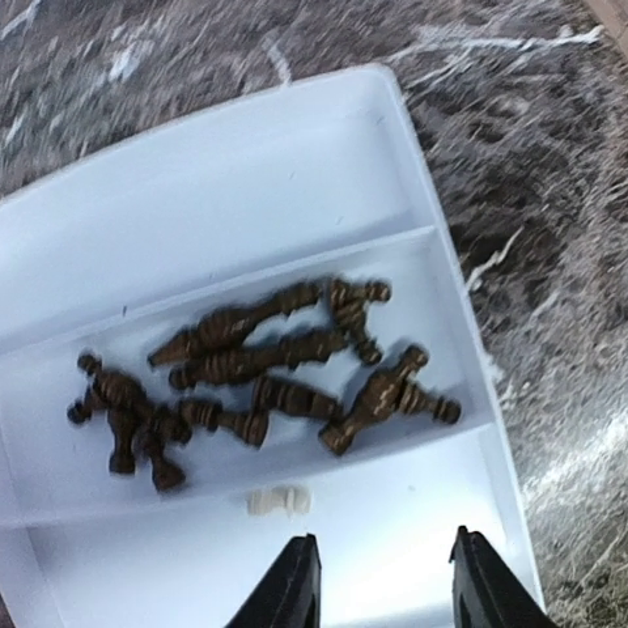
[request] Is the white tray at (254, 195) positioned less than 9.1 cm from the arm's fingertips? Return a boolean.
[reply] False
